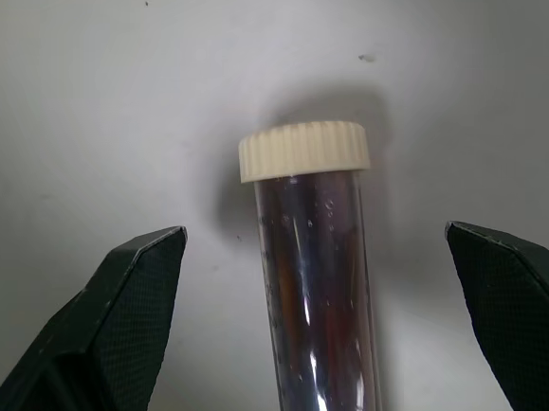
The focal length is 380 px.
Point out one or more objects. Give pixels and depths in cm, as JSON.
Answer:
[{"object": "dark tube", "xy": [316, 299], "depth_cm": 9.0}]

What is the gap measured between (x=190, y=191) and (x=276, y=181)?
0.040 m

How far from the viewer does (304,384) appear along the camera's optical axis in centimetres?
9.3

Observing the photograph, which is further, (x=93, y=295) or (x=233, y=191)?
(x=233, y=191)

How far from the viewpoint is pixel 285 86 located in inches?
4.49

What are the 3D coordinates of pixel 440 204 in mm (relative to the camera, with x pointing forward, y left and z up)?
(106, -47, 0)

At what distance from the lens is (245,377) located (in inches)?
4.39

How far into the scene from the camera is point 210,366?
4.44 inches

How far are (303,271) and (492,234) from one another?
1.69 inches

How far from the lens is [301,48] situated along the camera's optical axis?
11.3 cm

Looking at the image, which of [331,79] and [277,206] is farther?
[331,79]

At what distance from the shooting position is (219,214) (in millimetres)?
118

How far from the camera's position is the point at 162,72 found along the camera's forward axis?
0.392 feet

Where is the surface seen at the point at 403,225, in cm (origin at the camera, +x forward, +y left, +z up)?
(10.8, -3.7, -0.6)

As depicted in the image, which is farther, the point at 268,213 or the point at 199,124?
the point at 199,124

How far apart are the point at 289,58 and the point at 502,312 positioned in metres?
0.087

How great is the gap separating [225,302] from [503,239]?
7.7 centimetres

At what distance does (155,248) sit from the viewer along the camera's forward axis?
0.082 metres
